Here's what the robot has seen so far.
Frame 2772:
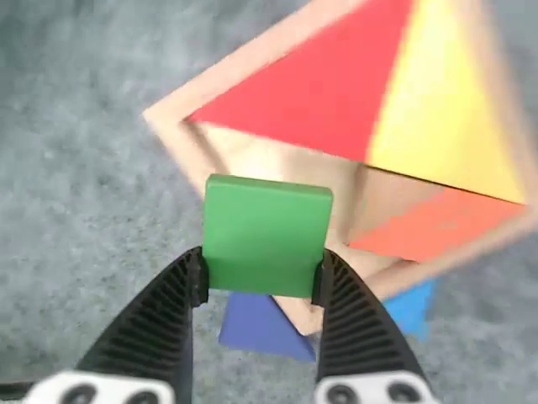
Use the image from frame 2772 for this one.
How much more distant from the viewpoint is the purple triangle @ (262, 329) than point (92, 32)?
4.3 cm
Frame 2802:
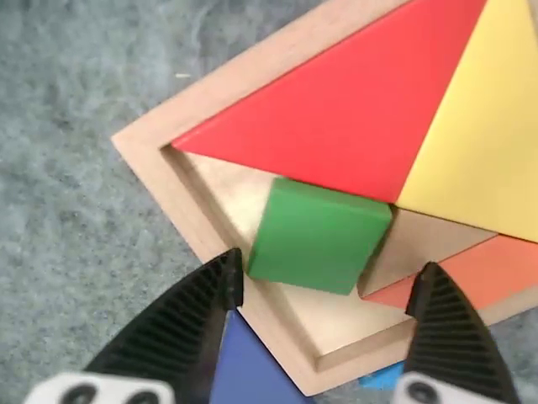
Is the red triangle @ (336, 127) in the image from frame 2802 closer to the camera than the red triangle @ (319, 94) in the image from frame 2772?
yes
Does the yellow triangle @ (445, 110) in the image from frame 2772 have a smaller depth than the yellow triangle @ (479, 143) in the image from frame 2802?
no
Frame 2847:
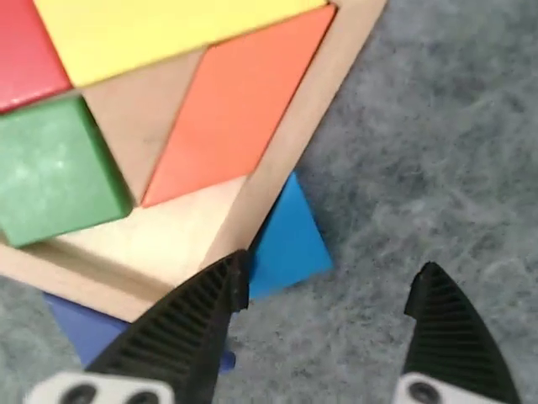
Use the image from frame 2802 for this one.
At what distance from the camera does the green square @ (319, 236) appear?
12.2 cm
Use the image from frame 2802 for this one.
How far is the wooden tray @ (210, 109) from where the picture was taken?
11.0 cm
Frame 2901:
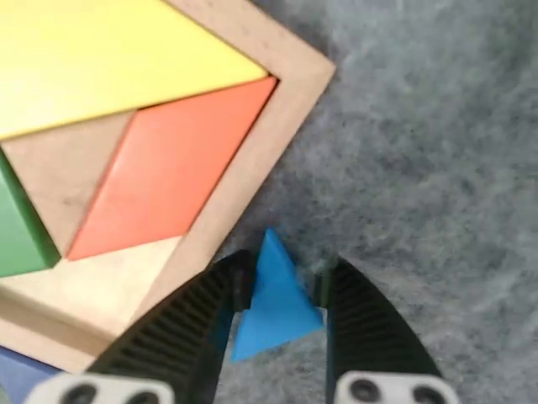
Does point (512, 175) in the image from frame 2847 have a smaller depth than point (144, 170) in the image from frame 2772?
yes
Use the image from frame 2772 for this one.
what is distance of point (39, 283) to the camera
18.0 cm
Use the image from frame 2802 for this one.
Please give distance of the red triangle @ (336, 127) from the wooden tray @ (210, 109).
3.7 cm
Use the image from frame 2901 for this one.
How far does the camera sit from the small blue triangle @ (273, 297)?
12.5 cm
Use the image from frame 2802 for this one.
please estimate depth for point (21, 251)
13.7 cm
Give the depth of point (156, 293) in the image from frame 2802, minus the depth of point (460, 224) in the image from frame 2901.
2.4 cm
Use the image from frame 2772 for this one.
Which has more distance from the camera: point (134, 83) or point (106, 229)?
point (106, 229)
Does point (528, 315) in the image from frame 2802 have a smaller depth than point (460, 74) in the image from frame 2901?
no
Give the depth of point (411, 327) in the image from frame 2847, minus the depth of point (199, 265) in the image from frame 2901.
2.3 cm
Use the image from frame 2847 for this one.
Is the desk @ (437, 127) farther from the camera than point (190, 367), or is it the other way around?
the desk @ (437, 127)
